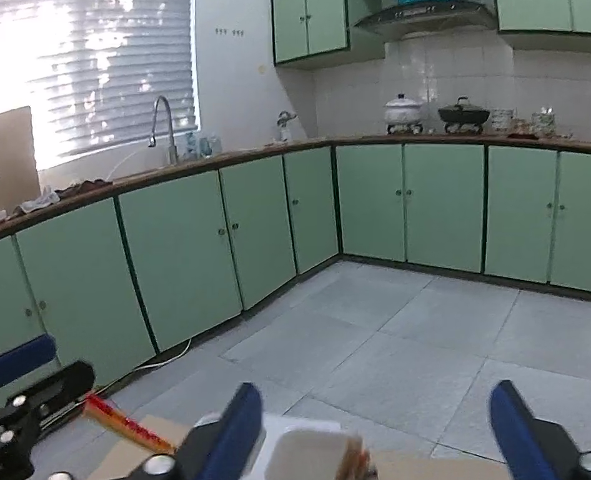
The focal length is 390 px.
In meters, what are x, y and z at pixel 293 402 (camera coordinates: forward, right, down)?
(1.220, -0.020, 0.544)

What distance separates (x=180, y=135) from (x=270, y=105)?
76.8 centimetres

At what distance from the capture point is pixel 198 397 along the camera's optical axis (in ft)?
4.326

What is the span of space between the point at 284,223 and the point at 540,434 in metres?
1.970

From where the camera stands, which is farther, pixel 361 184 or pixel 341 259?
pixel 341 259

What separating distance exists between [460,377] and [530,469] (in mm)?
1287

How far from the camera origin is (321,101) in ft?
9.518

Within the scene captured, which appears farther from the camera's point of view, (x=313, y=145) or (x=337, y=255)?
(x=337, y=255)

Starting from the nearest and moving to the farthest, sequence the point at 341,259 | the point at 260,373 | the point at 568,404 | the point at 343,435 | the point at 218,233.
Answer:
1. the point at 343,435
2. the point at 568,404
3. the point at 260,373
4. the point at 218,233
5. the point at 341,259

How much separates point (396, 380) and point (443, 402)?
20.0 centimetres

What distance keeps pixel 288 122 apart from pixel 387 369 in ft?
6.165

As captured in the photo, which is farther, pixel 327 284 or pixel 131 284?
pixel 327 284

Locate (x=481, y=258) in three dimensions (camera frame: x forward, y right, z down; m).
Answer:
(1.856, 0.972, 0.084)

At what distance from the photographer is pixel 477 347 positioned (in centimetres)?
133.3

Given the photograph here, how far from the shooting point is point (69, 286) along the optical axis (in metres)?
1.233

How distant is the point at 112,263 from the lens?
136.1cm

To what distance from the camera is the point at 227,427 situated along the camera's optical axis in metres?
0.104

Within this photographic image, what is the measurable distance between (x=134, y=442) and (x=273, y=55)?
8.895 ft

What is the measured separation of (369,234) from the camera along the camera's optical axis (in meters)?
2.311

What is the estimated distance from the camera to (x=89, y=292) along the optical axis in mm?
1295

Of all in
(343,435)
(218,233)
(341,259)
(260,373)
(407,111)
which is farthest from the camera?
(341,259)

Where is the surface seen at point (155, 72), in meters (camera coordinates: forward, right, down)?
(1.924, -0.820, -0.943)

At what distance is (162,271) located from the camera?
5.006ft
